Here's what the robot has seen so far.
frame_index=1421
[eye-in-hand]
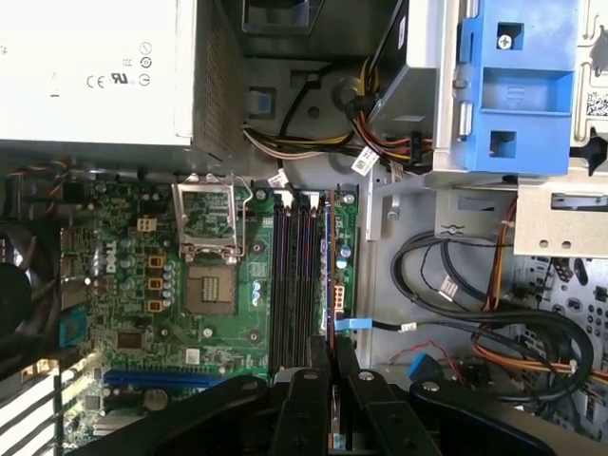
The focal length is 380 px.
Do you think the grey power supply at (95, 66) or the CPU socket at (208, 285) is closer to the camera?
The closer one is the grey power supply.
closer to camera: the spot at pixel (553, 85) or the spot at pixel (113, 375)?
The spot at pixel (553, 85) is closest.
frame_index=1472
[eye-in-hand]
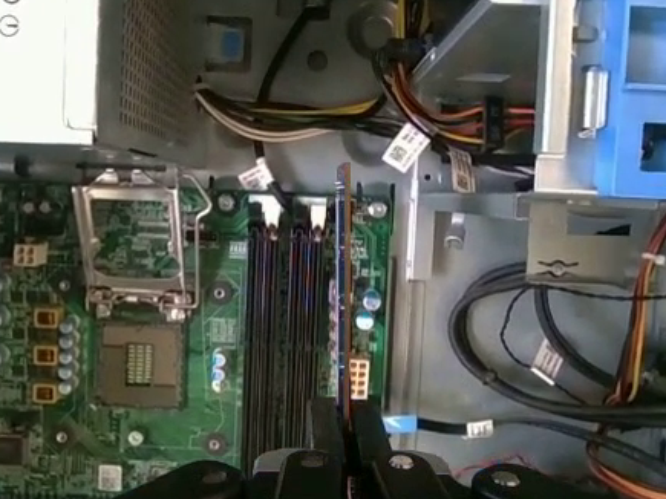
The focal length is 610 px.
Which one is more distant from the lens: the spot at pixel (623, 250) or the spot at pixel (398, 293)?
Farther: the spot at pixel (398, 293)
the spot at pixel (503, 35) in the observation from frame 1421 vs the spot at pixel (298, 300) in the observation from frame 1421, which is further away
I think the spot at pixel (298, 300) in the observation from frame 1421.
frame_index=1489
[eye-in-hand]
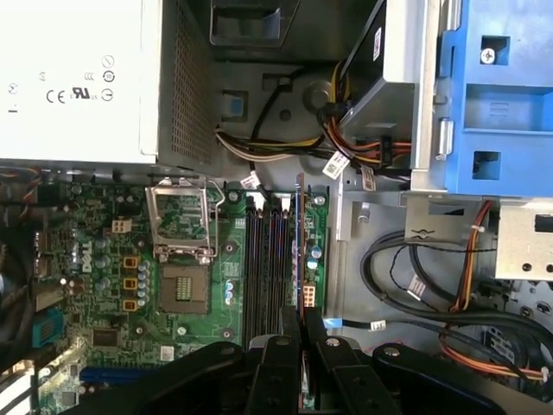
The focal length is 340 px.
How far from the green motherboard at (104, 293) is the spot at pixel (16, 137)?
My estimate is 18.5 cm.
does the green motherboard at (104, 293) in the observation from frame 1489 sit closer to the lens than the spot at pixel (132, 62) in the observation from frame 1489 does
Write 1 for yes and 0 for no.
0
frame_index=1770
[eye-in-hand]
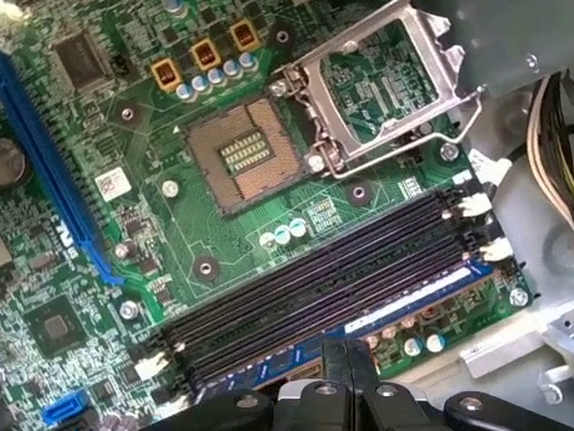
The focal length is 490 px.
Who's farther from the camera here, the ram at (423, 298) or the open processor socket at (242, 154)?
The open processor socket sits farther back.
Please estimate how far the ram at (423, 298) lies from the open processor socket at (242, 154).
It's about 9.6 cm.
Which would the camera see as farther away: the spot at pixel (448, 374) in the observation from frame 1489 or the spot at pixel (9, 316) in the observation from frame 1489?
The more distant is the spot at pixel (9, 316) in the observation from frame 1489.
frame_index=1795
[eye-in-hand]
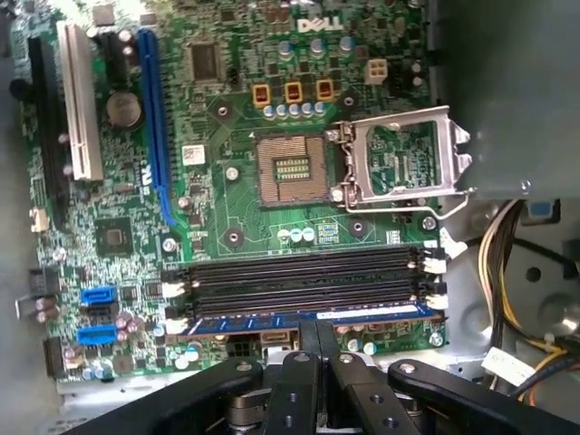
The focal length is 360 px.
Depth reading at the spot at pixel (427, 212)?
Roughly 21.8 cm from the viewpoint.
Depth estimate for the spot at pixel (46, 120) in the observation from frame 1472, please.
I'd say 14.1 cm.
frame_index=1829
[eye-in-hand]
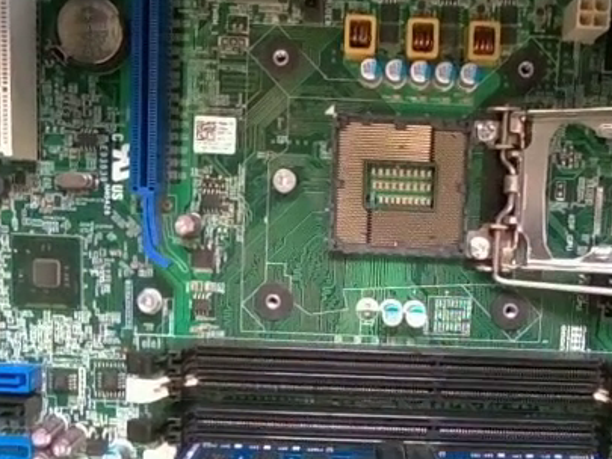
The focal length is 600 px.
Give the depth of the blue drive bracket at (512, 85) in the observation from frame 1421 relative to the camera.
15.6 cm, roughly.
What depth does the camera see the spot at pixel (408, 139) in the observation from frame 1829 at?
Close to 18.4 cm.
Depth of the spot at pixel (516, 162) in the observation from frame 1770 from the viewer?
Roughly 22.0 cm from the viewpoint.
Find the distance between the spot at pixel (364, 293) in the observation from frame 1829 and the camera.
18.7 cm from the camera.
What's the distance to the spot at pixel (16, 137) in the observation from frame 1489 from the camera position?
That's 14.2 cm.
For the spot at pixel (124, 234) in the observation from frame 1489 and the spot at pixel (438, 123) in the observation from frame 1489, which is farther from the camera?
It's the spot at pixel (124, 234) in the observation from frame 1489.
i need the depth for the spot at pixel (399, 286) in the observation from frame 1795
Its depth is about 21.5 cm.
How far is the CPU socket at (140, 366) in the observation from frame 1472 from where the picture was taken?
I'd say 29.1 cm.
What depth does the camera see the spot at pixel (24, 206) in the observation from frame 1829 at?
Maybe 19.6 cm.
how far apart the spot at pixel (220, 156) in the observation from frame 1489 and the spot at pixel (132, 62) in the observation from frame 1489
Around 15.2 cm.
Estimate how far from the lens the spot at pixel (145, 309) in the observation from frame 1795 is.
About 21.9 cm from the camera.
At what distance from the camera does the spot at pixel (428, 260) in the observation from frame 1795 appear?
The camera is 20.6 cm from the spot at pixel (428, 260) in the observation from frame 1795.
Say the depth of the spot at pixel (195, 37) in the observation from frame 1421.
The depth is 16.3 cm.
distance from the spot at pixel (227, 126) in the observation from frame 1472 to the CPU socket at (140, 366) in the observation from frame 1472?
About 12.3 cm.
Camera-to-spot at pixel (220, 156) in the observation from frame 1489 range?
I'd estimate 29.1 cm.
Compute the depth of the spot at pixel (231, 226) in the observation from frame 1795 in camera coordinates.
21.6 cm, roughly.
